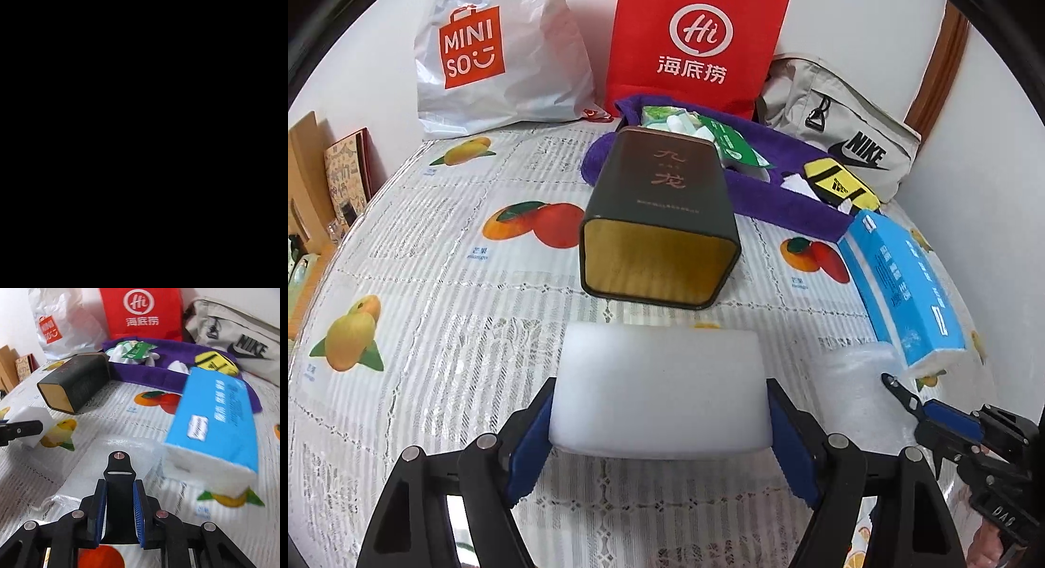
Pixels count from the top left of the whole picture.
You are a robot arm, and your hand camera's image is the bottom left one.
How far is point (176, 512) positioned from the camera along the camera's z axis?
13.1 centimetres

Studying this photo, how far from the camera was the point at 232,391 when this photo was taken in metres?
0.163

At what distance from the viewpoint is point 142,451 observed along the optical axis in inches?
7.36

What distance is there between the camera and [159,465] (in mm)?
171

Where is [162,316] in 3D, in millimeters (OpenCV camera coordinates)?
(74, -319, 367)

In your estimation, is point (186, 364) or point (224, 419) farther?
point (186, 364)

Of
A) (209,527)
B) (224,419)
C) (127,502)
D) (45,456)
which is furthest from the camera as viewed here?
(45,456)

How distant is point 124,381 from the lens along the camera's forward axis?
30.3 centimetres

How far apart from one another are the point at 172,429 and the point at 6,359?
104.6 cm

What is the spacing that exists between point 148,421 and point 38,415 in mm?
154

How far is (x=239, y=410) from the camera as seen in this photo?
0.140 m

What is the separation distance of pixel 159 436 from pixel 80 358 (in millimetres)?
211

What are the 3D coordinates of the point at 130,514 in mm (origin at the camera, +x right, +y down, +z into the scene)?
(-6, 62, 102)

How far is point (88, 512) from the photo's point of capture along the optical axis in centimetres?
7.4

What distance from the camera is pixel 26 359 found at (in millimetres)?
662

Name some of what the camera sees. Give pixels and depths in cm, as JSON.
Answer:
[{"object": "blue tissue pack", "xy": [217, 421], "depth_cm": 13.1}]

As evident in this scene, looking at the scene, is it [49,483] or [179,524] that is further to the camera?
[49,483]

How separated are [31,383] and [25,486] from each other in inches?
14.33
